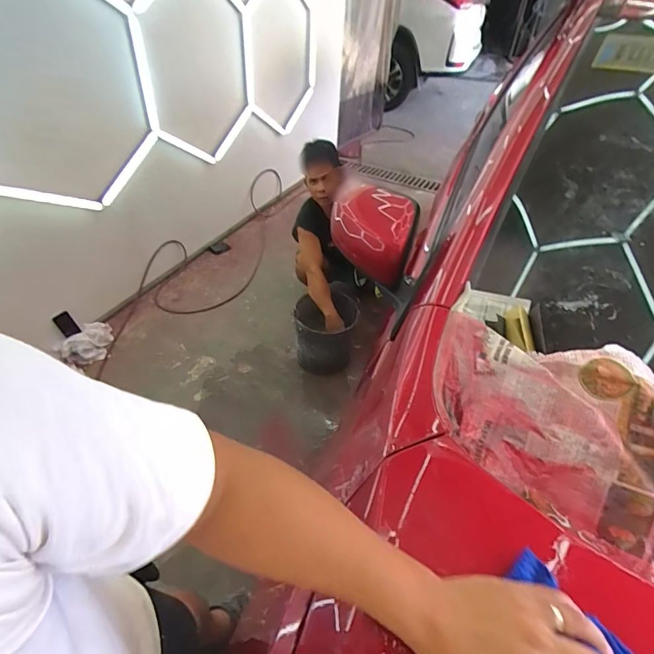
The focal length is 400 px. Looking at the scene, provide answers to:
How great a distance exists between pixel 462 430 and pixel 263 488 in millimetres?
276

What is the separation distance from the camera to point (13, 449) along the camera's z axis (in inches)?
7.01

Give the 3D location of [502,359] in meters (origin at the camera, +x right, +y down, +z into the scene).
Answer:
(0.220, 0.041, 0.506)

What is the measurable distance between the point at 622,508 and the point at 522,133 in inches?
23.00

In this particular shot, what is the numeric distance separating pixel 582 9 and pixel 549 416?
3.110 feet

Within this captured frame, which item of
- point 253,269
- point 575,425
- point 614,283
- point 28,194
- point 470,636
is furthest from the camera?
point 253,269

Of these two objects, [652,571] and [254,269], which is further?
[254,269]

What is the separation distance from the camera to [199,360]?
2.038m

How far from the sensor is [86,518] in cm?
21.7

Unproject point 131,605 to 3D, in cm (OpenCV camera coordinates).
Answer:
(-25.0, 35.5, 51.4)

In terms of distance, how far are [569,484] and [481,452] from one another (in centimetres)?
9.5

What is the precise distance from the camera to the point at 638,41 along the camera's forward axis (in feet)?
2.267

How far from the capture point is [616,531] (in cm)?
42.2

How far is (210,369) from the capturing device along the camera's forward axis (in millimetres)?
2007

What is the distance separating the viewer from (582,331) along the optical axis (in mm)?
542

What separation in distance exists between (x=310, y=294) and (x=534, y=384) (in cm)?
159.4

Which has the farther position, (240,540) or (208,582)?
(208,582)

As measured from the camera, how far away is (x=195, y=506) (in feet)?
1.024

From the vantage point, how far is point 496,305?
577mm

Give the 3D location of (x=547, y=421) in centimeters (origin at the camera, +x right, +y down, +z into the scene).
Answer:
(25.5, 11.0, 46.6)

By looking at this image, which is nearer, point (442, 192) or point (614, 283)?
point (614, 283)

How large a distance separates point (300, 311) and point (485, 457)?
1.476 meters

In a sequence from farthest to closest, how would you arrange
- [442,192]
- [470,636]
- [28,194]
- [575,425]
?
[28,194], [442,192], [575,425], [470,636]
